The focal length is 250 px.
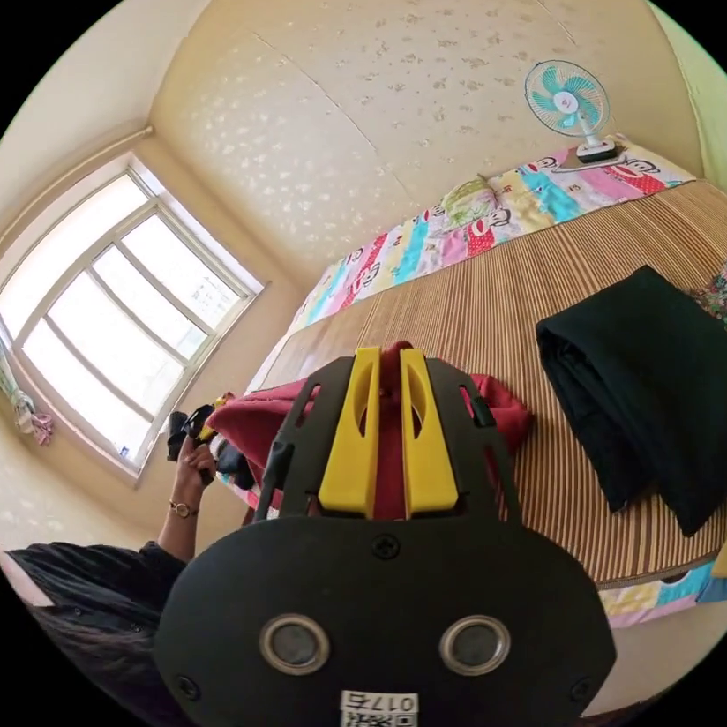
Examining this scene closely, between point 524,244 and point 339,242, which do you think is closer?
point 524,244

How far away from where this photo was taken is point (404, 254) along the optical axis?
1.313 meters

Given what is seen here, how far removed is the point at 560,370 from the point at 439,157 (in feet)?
5.279

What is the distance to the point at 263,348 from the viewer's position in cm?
238.9

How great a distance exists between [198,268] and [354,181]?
1800mm

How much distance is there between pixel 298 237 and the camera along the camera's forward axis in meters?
2.190

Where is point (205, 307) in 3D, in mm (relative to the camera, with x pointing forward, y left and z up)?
(2233, 1623, 549)

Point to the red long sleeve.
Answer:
(502, 411)

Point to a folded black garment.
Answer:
[659, 383]

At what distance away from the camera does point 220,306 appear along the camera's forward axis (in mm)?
2356

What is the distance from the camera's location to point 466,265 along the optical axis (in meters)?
0.851

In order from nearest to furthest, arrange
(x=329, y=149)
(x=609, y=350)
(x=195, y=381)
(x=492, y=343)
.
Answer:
(x=609, y=350) < (x=492, y=343) < (x=329, y=149) < (x=195, y=381)

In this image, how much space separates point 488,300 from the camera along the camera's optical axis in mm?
659

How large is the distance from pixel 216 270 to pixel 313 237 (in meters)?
1.118

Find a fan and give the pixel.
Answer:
[566,101]

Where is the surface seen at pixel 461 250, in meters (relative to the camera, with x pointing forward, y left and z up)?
(0.952, -0.419, 0.488)

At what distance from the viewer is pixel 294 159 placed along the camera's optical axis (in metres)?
1.553

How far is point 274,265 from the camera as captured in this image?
250.2 centimetres

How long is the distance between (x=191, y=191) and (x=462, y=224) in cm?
269.6

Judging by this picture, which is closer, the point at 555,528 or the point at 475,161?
the point at 555,528
